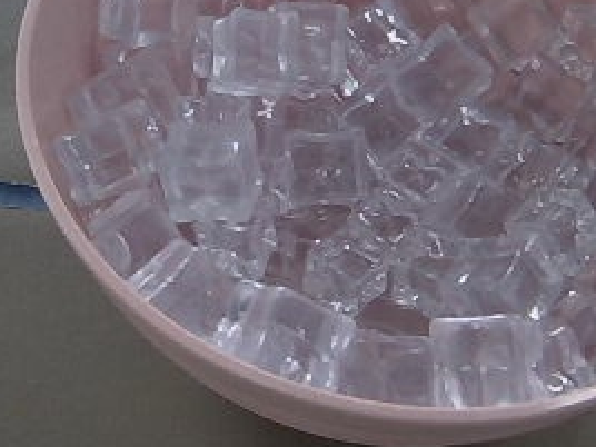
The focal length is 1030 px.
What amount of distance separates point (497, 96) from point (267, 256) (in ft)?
0.306

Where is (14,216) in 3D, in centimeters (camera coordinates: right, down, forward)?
(-9.6, -0.2, 34.6)

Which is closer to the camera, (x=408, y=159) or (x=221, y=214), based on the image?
(x=221, y=214)

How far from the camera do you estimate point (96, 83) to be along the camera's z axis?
0.292m

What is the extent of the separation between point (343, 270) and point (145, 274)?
61 mm

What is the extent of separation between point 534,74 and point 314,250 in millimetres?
94

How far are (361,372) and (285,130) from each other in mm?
84

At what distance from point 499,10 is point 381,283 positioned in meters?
0.107

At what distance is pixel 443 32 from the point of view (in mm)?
325

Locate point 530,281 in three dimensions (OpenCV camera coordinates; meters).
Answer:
(0.063, 0.015, 0.285)

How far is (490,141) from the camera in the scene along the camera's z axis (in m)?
0.311

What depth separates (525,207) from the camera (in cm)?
30.1

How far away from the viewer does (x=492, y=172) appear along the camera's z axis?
30.6cm

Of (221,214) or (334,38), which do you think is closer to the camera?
(221,214)

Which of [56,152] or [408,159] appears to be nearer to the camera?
[56,152]

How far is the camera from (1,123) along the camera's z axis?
36.5cm

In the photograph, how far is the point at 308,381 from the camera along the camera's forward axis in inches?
10.00

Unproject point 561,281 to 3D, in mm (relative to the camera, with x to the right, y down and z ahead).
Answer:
(71, 16, 286)

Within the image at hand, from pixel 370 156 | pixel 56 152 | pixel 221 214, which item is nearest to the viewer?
pixel 56 152

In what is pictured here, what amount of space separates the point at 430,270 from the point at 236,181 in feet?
0.195

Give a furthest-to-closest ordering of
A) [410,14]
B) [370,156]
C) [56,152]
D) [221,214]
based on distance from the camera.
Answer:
[410,14] → [370,156] → [221,214] → [56,152]

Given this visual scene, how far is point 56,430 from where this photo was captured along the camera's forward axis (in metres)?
0.311

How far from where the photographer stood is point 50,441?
30.9cm
